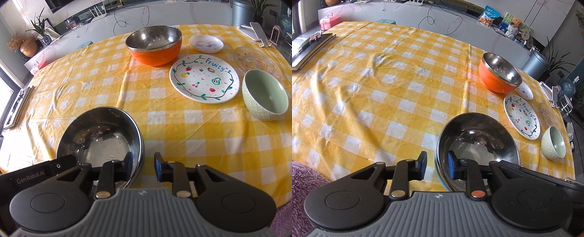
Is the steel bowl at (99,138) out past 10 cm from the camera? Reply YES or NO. YES
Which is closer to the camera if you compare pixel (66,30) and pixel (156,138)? It's pixel (156,138).
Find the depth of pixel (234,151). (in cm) Its depth is about 17.6 cm.
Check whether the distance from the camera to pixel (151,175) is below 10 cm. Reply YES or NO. NO
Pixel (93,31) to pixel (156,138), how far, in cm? I get 166.8 cm.
